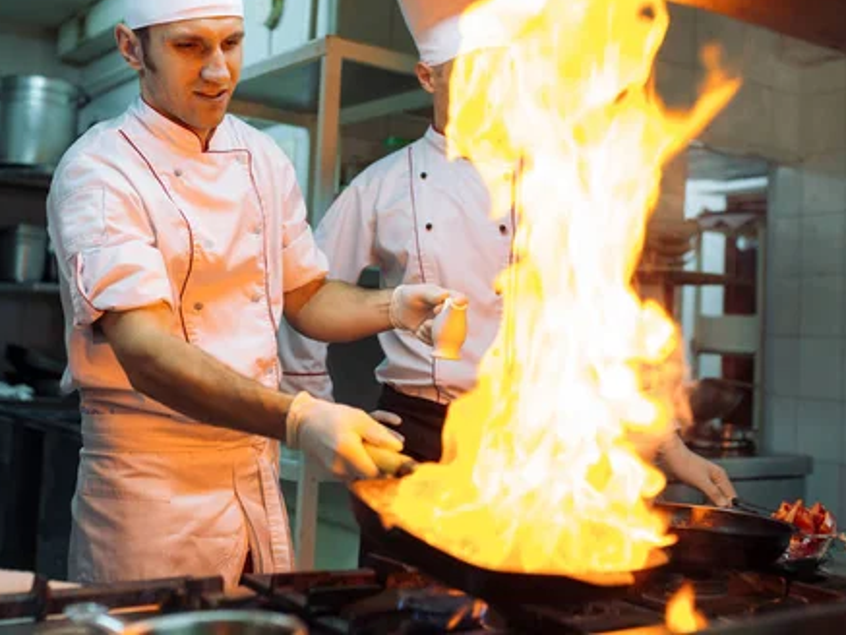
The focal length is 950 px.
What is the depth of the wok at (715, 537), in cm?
129.0
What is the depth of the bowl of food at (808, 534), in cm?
153.2
